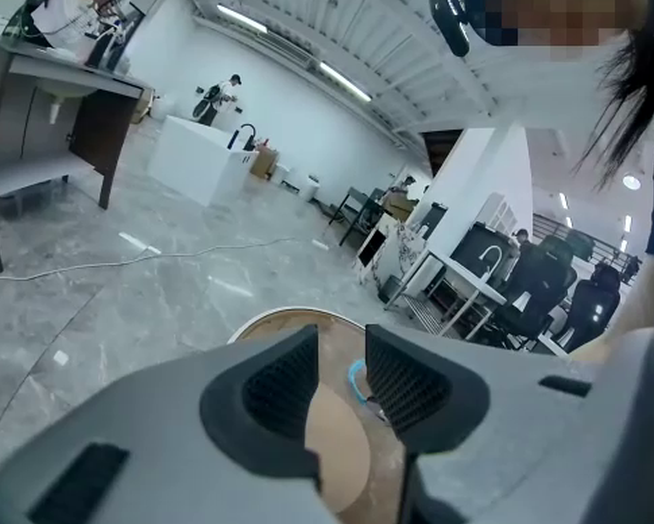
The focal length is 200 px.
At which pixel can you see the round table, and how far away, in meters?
(269, 320), 0.505 meters

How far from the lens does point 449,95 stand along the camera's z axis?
6.754ft

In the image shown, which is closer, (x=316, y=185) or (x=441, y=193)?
(x=441, y=193)

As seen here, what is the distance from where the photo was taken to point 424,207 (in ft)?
8.781

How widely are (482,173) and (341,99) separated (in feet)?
11.381

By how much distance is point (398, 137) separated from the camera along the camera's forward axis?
408.6 cm

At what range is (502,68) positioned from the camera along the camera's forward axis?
1071mm

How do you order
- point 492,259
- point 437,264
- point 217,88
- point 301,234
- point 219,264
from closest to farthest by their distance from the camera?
point 219,264
point 492,259
point 437,264
point 301,234
point 217,88

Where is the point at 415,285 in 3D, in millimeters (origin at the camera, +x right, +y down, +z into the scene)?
(963, 278, 2120)

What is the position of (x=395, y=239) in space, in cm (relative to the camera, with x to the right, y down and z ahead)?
(70.4, -21.7, 200.0)

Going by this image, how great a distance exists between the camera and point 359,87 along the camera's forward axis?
2866 millimetres

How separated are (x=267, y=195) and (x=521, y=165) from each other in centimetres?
462.0

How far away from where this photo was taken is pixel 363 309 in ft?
5.772

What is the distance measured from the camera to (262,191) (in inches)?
124.08

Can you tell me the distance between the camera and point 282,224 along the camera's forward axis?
2.396 metres

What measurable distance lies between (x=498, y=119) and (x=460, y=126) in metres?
0.836

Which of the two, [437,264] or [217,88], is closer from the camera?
[437,264]

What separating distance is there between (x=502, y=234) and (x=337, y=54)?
3.643 m
